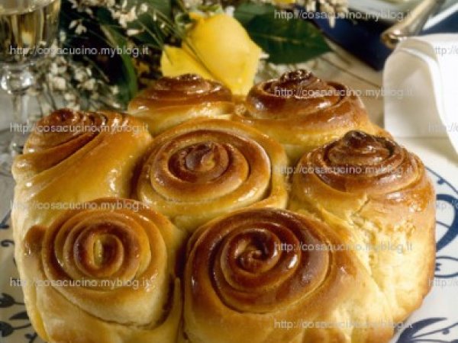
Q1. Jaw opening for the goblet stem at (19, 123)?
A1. roughly 11 mm

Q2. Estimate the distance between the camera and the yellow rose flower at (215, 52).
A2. roughly 732 mm

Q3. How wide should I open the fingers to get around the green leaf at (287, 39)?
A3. roughly 32 mm

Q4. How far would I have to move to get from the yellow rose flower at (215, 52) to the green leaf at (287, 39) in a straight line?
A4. roughly 89 mm

